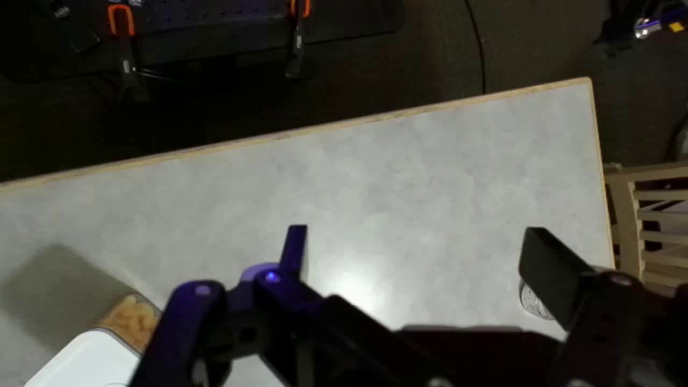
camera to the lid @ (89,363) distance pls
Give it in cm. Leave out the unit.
40.1

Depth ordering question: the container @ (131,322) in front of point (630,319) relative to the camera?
No.

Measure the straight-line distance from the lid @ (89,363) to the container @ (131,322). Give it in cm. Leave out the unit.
14.4

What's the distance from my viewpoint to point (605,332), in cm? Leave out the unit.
8.6

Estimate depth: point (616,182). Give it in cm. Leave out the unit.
127.2

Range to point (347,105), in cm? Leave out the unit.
140.7

